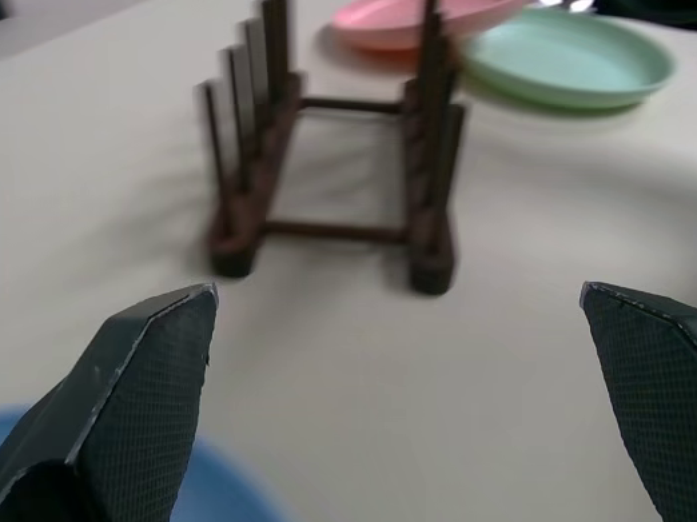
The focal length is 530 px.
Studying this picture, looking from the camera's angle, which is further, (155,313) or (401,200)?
(401,200)

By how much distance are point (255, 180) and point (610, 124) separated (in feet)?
0.959

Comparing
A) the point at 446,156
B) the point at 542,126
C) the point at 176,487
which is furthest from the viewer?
the point at 542,126

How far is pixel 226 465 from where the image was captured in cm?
18.0

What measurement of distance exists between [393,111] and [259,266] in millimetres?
189

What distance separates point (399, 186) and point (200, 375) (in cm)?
26.2

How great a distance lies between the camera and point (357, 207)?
0.321 metres

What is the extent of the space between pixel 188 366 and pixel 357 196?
252 mm

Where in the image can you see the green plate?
[565,60]

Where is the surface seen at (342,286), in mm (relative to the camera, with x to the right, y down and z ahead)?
(-3, 13, 271)

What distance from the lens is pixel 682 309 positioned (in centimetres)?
7.8

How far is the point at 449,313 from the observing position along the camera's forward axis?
25.9 cm

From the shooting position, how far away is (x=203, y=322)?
0.096 meters

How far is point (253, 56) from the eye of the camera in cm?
29.2

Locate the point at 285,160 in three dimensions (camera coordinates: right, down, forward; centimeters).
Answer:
(-4.2, -6.7, 35.3)

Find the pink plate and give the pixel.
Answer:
(418,15)

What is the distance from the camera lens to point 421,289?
0.881 ft

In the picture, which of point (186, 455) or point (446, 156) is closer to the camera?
point (186, 455)

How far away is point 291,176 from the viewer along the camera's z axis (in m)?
0.344
